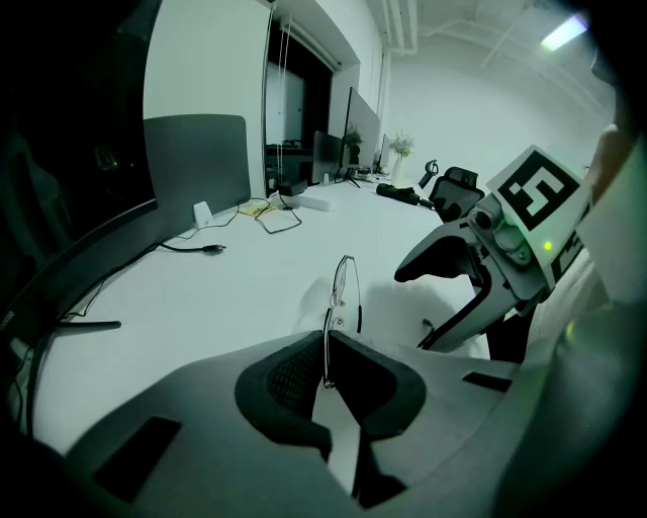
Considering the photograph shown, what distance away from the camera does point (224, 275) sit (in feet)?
0.70

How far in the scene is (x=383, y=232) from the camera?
0.37 m

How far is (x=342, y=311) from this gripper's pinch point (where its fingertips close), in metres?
0.08

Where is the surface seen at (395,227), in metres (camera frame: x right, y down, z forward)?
(0.204, -0.090, 0.412)

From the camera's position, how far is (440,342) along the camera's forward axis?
4.34 inches

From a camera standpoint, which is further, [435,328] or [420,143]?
[420,143]

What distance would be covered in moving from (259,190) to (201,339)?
29.98 inches

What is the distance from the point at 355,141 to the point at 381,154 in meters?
1.16

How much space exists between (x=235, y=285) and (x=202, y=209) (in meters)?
0.26

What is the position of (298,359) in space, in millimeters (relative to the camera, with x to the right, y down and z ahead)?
(-15, 56, 74)

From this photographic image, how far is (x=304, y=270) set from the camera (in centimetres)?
23.9

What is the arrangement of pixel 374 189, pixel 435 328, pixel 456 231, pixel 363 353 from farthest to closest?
pixel 374 189 > pixel 435 328 > pixel 456 231 > pixel 363 353

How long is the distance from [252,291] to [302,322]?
0.277 feet

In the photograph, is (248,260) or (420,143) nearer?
(248,260)

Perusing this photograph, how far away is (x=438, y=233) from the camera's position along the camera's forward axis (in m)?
0.17

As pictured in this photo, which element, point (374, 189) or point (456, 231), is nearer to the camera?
point (456, 231)

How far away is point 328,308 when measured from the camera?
0.609 feet

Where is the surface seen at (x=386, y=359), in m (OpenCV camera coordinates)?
(0.030, 0.049, 0.063)

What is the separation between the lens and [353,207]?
0.51 meters

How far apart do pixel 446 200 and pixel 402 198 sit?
1.11 metres

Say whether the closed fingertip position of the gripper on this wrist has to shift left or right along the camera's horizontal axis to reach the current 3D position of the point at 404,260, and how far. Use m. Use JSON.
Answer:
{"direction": "right", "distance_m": 0.102}

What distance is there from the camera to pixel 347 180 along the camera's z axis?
0.99 m

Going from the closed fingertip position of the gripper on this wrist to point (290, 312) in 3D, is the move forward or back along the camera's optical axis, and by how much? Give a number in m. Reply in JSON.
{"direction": "forward", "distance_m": 0.068}

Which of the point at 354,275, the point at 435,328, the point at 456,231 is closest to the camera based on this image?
the point at 456,231

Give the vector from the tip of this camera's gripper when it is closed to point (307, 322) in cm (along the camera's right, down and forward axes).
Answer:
(-2.8, 2.2, 6.0)

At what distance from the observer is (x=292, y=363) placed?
69mm

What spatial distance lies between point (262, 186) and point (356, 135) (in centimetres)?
58.5
